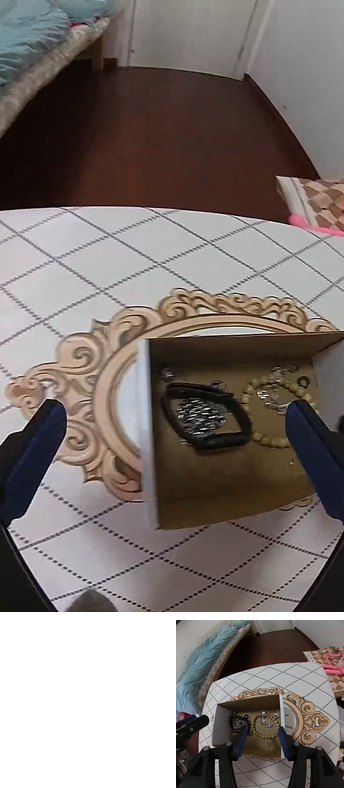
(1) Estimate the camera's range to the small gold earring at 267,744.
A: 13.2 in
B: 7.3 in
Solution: B
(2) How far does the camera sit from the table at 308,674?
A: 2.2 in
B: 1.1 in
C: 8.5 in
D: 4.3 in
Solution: C
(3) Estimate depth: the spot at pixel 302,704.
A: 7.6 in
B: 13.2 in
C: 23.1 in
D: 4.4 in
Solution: A
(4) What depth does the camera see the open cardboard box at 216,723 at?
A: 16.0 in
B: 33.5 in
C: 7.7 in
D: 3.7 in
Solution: C
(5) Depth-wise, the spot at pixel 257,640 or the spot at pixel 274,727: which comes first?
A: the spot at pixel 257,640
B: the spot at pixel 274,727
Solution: B
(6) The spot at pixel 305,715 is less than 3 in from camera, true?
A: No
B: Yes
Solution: A
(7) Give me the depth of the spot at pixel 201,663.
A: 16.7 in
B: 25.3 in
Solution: A
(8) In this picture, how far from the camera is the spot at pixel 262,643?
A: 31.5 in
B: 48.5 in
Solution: B
